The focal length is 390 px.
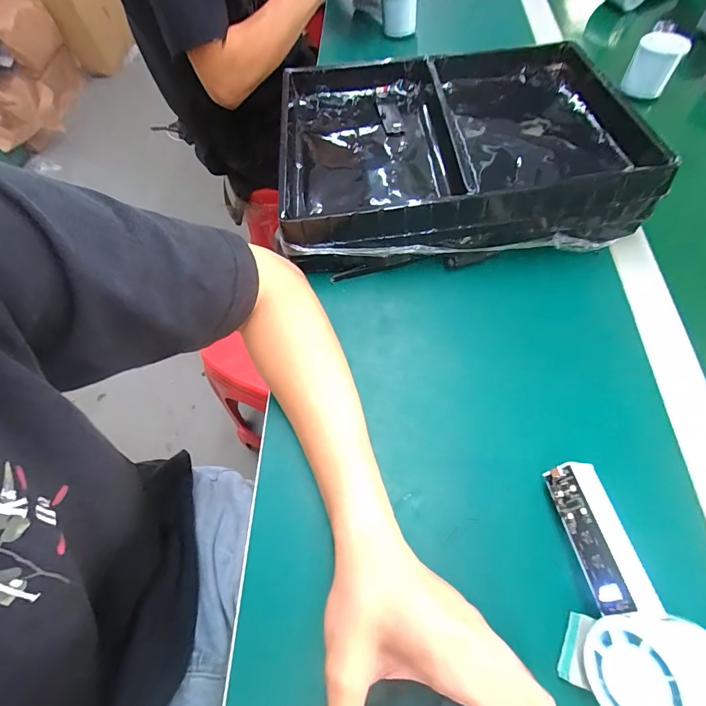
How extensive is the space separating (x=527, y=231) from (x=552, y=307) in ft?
0.274

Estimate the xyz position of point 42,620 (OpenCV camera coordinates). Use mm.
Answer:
(-198, 170, 251)

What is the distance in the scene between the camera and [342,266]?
0.413 m

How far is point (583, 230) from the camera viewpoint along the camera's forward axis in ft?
1.313

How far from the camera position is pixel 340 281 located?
42.1 centimetres

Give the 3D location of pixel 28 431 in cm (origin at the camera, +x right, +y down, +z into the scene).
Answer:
(-17.8, 4.3, 21.7)

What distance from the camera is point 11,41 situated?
5.563 feet

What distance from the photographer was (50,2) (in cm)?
185.3

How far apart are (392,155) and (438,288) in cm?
16.9

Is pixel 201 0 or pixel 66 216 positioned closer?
pixel 66 216

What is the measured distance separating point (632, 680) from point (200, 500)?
1.413 ft

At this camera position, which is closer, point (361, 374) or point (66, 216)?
point (66, 216)

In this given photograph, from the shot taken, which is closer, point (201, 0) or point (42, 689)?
point (42, 689)

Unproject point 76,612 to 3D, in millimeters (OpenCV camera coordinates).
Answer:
(-195, 183, 278)

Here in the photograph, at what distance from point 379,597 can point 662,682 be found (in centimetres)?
15.3

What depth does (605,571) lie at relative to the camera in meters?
0.256

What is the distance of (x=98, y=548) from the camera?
29.9 centimetres

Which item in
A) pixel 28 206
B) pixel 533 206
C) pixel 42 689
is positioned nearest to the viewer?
pixel 28 206

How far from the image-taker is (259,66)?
0.626 meters

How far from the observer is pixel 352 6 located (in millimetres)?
700

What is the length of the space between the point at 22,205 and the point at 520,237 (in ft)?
1.293

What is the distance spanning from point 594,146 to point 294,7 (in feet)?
1.569

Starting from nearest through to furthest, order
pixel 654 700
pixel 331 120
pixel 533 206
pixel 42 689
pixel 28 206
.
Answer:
1. pixel 28 206
2. pixel 654 700
3. pixel 42 689
4. pixel 533 206
5. pixel 331 120
